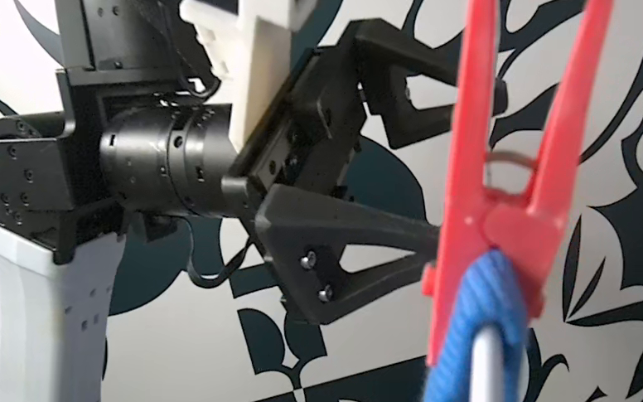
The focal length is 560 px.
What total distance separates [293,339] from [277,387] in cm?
6.8

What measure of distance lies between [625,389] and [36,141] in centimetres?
75.6

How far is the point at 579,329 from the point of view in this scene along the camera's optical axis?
711 millimetres

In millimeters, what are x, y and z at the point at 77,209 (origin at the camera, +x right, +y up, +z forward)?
(-133, -7, 338)

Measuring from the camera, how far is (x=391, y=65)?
0.952 ft

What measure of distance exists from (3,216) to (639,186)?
677 mm

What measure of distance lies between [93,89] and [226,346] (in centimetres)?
45.7

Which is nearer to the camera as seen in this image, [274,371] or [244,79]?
[244,79]

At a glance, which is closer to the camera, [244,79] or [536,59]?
[244,79]

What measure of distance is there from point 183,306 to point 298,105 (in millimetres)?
507

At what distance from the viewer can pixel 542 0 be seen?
2.134ft

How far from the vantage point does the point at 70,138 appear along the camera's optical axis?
0.328 m

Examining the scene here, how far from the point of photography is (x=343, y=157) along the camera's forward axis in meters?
0.299

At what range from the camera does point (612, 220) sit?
0.686 m

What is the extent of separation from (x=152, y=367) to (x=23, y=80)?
1.110ft

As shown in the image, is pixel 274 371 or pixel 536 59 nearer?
pixel 536 59

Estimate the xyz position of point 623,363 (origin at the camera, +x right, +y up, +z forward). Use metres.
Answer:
(0.428, -0.213, 0.714)

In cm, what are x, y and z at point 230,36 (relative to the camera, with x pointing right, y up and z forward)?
(-3.3, 5.9, 23.7)

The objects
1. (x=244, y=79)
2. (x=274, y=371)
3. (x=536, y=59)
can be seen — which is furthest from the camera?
(x=274, y=371)

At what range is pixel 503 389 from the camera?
0.220 feet

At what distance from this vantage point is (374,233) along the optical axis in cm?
21.8

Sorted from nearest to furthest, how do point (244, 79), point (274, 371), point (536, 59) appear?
point (244, 79), point (536, 59), point (274, 371)

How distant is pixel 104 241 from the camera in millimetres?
379
